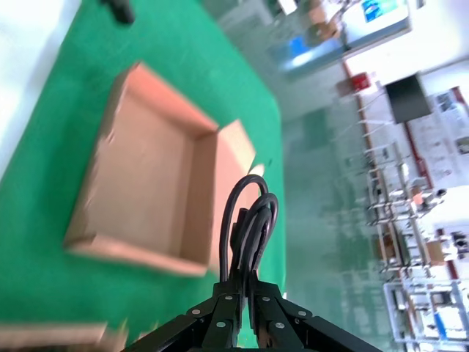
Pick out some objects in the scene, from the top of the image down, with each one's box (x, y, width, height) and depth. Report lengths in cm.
open cardboard box: [65, 64, 190, 212]; 43.3 cm
red box: [351, 73, 20, 19]; 581.5 cm
black monitor: [385, 75, 47, 48]; 492.0 cm
metal rack: [365, 142, 65, 130]; 440.4 cm
metal rack: [384, 279, 85, 72]; 372.1 cm
open cardboard box: [0, 323, 128, 29]; 25.6 cm

